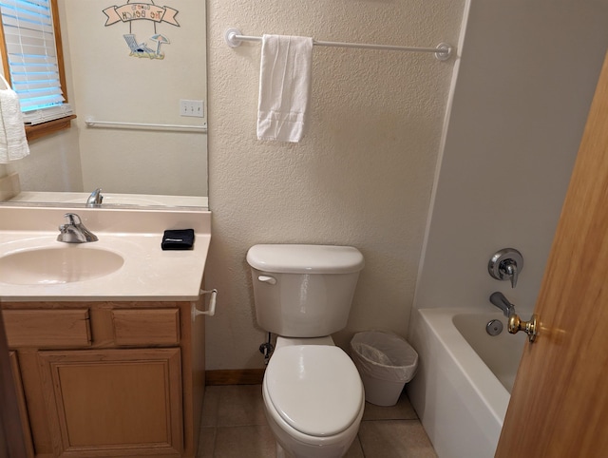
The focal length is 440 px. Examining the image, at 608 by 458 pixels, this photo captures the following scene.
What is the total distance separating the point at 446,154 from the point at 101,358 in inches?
57.4

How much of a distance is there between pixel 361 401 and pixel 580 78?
1.49 meters

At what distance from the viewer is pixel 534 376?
981 millimetres

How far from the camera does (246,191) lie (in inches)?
70.7

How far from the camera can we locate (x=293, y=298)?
178cm

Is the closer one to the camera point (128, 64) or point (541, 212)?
point (128, 64)

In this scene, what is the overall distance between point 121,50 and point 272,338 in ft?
4.44

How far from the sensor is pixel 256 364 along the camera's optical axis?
2121 mm

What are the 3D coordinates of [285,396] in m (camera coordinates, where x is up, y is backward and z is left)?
(-0.56, -1.47, 0.06)

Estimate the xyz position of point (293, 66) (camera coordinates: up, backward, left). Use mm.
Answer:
(573, -1546, 38)

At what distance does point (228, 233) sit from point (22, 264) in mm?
747

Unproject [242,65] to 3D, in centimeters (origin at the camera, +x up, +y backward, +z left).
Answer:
(60, -162, 23)

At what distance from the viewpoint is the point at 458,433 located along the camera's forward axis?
164 centimetres

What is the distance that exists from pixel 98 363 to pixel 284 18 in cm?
134

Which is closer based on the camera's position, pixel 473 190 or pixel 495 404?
pixel 495 404

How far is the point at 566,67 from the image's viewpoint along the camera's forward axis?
5.57 ft

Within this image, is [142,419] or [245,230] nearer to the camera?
[142,419]

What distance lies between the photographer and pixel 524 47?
5.43 ft

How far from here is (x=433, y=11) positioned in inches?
64.2

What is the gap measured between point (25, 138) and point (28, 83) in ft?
0.68

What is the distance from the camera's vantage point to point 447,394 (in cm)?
173
